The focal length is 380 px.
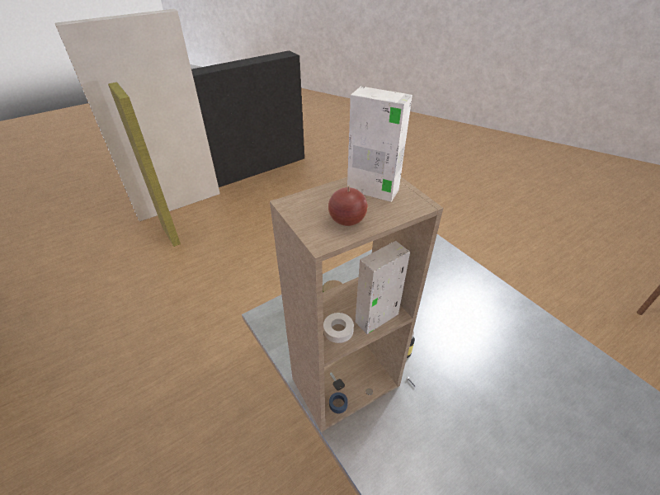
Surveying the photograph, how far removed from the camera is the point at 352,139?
61.6cm

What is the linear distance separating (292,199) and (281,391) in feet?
4.305

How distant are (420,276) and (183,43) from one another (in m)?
2.171

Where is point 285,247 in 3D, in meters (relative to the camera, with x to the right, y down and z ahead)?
(-0.079, -0.001, 0.673)

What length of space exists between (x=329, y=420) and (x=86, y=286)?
1.897 meters

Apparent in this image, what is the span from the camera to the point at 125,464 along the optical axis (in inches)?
59.55

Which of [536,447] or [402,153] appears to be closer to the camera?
[402,153]

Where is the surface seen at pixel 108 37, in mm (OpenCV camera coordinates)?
(-1159, -1098, 1996)

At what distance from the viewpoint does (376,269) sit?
68.4 cm

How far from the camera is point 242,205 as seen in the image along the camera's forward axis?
9.231 feet

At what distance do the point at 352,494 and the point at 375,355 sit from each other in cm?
70.9

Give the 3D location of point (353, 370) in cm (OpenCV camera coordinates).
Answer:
(6.6, 34.6, 106.9)

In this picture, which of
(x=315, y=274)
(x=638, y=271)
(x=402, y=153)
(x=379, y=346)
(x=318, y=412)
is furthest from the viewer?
(x=638, y=271)

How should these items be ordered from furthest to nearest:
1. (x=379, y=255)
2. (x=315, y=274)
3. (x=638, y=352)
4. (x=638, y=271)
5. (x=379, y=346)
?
(x=638, y=271) → (x=638, y=352) → (x=379, y=346) → (x=379, y=255) → (x=315, y=274)

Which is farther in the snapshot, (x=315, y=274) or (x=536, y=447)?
(x=536, y=447)

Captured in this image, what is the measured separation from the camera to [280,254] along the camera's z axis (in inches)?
28.37

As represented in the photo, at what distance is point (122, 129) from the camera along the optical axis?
2277mm

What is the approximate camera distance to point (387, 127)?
0.577 m

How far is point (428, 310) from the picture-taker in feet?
4.073

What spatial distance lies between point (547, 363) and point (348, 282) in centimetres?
65.8

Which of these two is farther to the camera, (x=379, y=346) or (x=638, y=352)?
(x=638, y=352)

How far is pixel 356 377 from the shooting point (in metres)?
1.054

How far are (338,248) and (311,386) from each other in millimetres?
446
